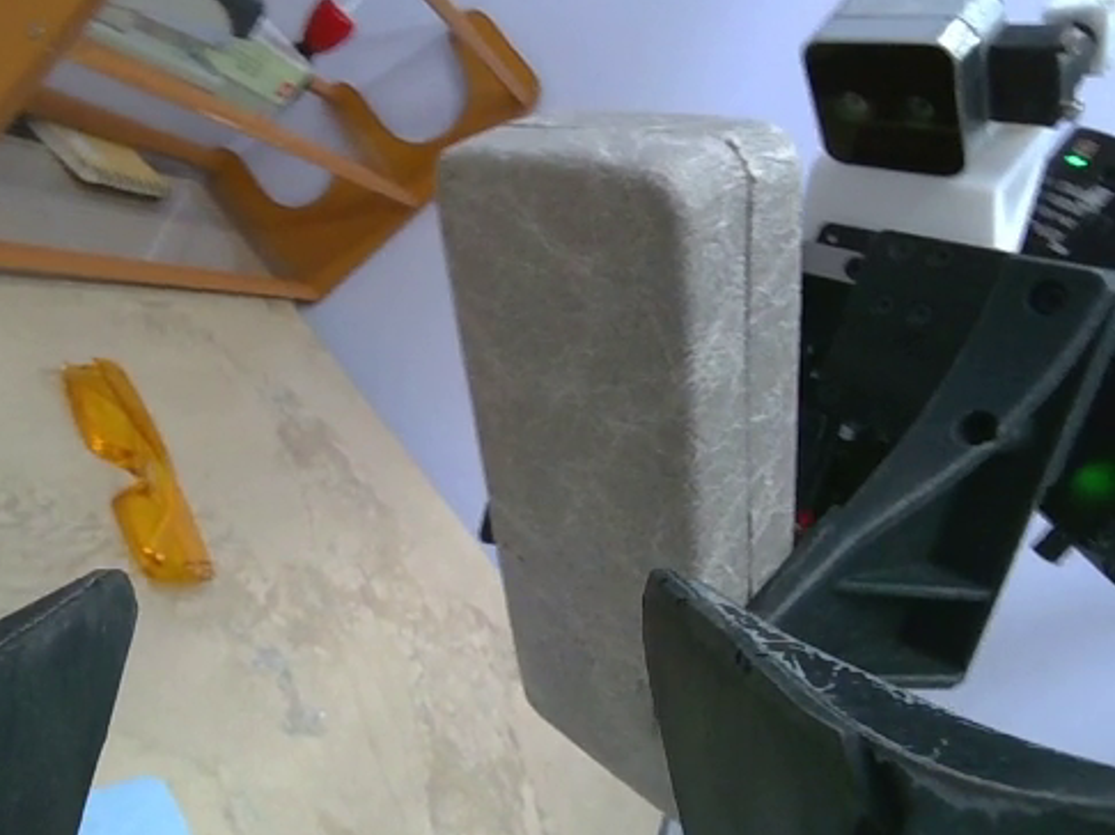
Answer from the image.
the grey case physical width (mm): 66
the grey case camera depth (mm): 145
